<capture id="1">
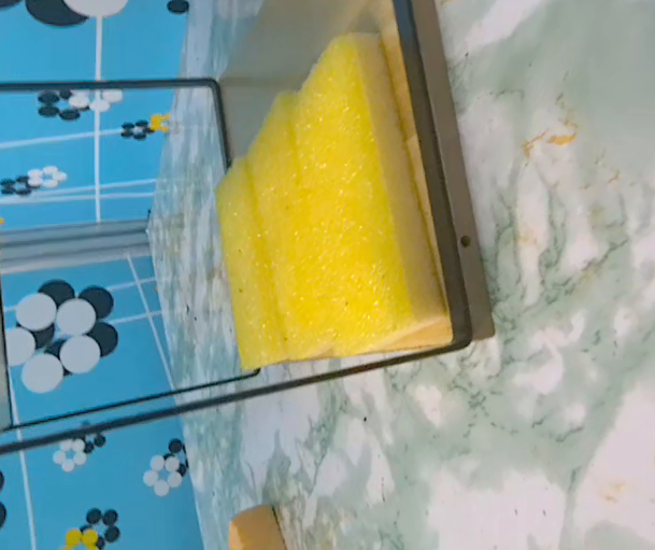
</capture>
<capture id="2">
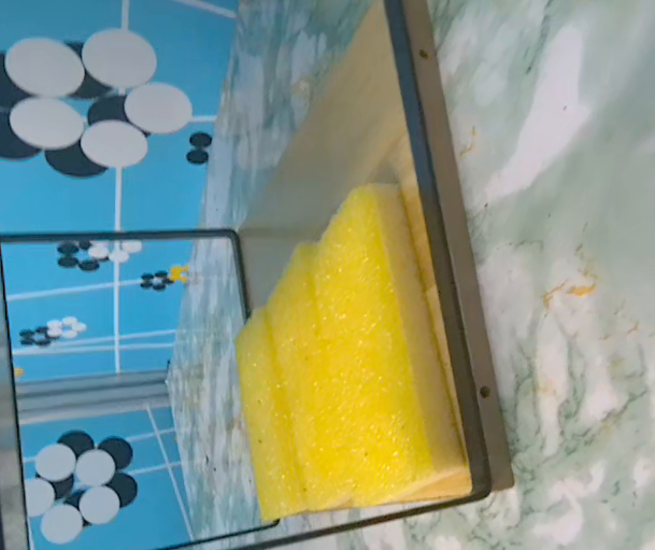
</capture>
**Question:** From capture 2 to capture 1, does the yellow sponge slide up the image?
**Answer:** yes

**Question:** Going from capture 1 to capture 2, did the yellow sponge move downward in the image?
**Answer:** yes

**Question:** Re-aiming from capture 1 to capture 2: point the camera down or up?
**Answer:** up

